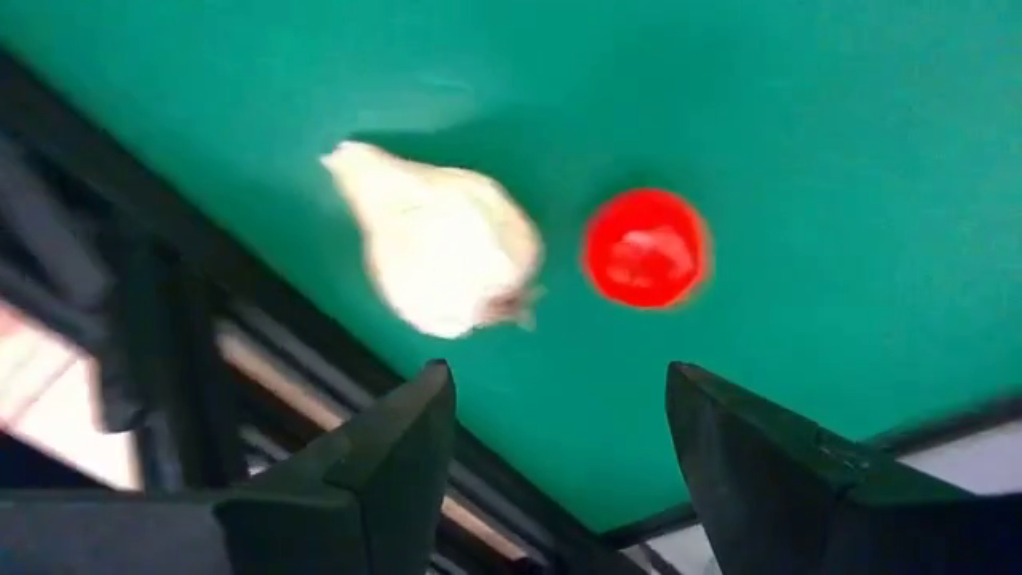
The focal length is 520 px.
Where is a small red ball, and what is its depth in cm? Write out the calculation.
Location: (642, 248)
Edge pixels: (585, 248), (708, 248)
Span in pixels = 708 - 585 = 123 px
Physical span ≈ 3.2 cm
Depth = focal length · physical span / span in pixels = 520 · 3.2 / 123 = 13.5 cm
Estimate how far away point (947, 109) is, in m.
0.130
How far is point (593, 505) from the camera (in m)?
0.243
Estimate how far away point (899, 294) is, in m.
0.163
